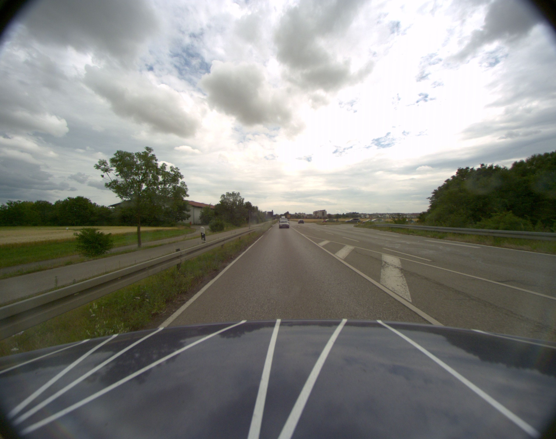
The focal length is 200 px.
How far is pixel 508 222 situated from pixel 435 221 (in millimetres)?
10366

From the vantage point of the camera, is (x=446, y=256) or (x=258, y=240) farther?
(x=258, y=240)

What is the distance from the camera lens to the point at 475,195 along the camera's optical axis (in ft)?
59.4

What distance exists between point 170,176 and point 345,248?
12477 millimetres

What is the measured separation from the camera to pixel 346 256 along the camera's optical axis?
8.26 m

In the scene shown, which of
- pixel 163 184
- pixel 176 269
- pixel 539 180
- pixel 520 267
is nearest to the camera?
pixel 176 269

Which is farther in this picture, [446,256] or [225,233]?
[225,233]

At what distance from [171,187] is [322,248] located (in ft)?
37.1

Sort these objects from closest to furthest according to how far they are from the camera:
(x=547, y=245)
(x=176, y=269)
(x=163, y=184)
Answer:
(x=176, y=269) < (x=547, y=245) < (x=163, y=184)

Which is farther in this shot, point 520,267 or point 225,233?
point 225,233

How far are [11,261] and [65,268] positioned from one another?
8458mm

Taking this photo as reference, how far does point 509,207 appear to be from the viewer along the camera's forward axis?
1849 centimetres

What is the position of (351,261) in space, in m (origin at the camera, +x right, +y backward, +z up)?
(2.73, -7.34, -1.50)

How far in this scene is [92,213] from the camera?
1966 inches

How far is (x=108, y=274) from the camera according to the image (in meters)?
6.61

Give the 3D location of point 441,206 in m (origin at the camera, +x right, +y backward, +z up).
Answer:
(18.38, -22.14, 1.76)

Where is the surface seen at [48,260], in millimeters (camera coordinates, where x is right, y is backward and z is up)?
(-14493, -12256, -2458)

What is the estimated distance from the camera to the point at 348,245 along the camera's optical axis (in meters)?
11.7

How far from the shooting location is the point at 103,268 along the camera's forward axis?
7.54 m

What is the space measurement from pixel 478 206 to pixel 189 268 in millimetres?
23405

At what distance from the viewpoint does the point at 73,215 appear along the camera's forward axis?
4734cm

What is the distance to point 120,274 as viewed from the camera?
21.9ft

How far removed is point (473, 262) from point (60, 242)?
100 ft
